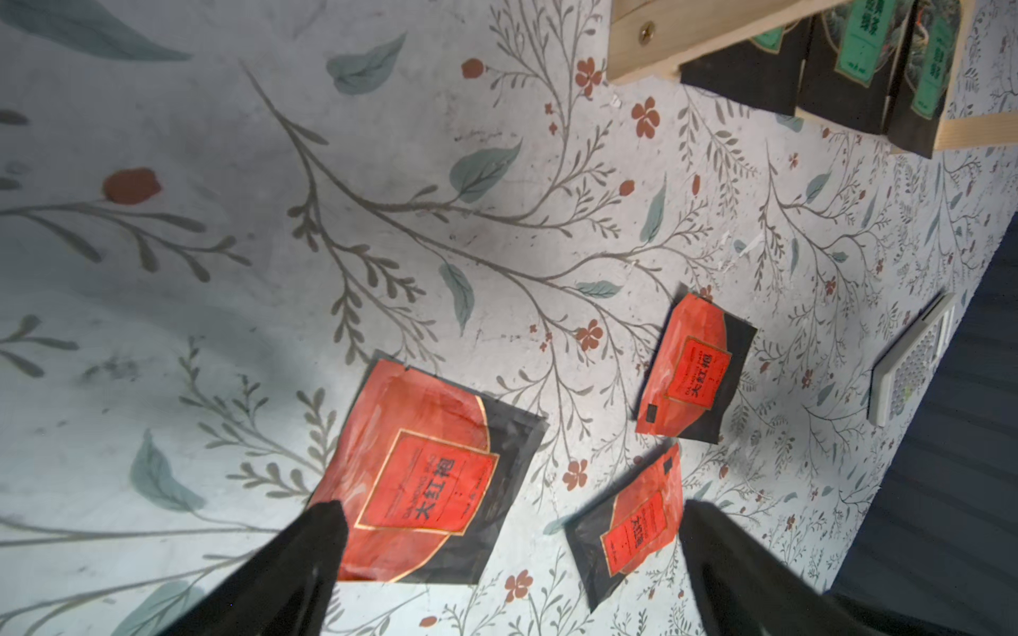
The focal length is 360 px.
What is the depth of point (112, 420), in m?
0.10
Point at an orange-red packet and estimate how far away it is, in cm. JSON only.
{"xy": [701, 354], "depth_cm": 21.6}
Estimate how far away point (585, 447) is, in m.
0.19
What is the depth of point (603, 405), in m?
0.19
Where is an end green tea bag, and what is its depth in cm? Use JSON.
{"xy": [857, 38], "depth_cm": 17.4}
